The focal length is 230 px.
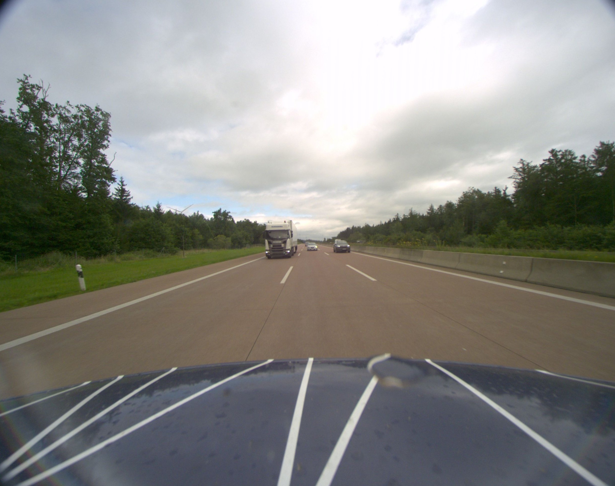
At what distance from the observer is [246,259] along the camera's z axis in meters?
24.0

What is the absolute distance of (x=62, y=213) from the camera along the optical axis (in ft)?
125

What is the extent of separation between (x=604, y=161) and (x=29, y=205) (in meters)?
107

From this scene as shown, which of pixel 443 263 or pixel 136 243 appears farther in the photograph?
pixel 136 243

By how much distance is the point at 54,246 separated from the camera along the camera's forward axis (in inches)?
1402

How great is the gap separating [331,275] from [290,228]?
13615 millimetres

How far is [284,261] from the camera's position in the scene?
19306mm

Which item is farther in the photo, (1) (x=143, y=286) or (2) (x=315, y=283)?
(1) (x=143, y=286)

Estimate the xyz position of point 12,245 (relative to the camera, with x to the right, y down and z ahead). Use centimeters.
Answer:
(-3722, 37, 2942)

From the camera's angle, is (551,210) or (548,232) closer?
(548,232)

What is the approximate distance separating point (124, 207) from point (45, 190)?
15.5m

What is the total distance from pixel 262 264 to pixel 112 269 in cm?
1737

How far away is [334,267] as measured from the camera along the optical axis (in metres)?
14.4

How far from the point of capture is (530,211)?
64868mm

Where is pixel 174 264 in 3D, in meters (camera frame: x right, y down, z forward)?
(-15.15, 2.44, 26.20)

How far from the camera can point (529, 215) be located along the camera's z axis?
204ft

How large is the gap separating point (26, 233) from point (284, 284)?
41694 mm

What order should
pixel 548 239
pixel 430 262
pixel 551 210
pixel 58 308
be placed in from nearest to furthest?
pixel 58 308 < pixel 430 262 < pixel 548 239 < pixel 551 210

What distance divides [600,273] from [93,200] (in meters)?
53.9

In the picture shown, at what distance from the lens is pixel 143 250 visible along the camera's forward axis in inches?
1768

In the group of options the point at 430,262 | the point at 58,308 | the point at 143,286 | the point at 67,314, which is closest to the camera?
the point at 67,314

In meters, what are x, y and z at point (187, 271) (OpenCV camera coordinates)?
(-7.64, 1.84, 14.67)

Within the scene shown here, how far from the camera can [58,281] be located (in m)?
16.6
